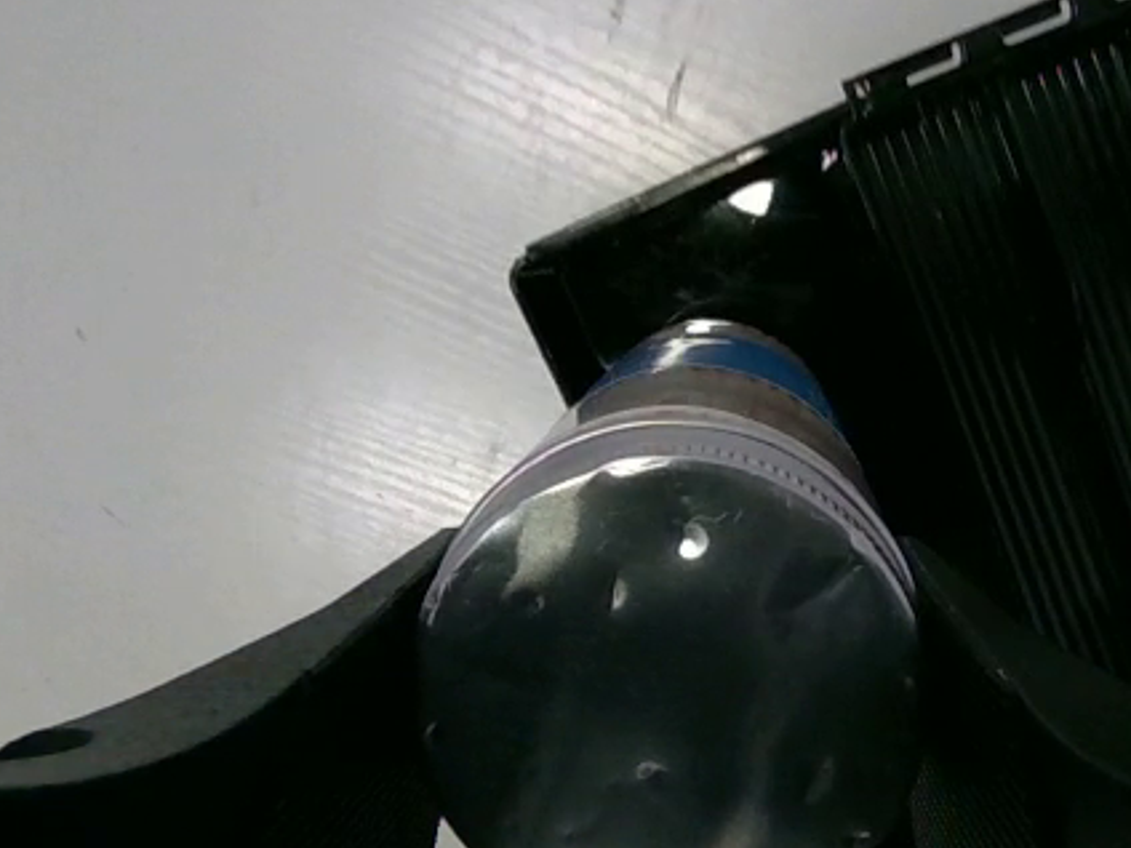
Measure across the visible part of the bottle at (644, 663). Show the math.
Physical size ≈ 5.6 cm
Edge pixels: (433, 769), (894, 539)
Size in the image = sqrt((894 - 433)^2 + (769 - 539)^2) = 515 px
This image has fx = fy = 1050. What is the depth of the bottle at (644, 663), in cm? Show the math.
Depth = focal length * physical size / size in the image = 1050 * 5.6 / 515 = 11.4 cm
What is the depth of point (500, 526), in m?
0.108
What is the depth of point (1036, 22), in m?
0.242
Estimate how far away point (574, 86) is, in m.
0.297
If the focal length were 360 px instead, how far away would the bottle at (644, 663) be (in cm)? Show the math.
Depth = focal length * physical size / size in the image = 360 * 5.6 / 515 = 3.9 cm
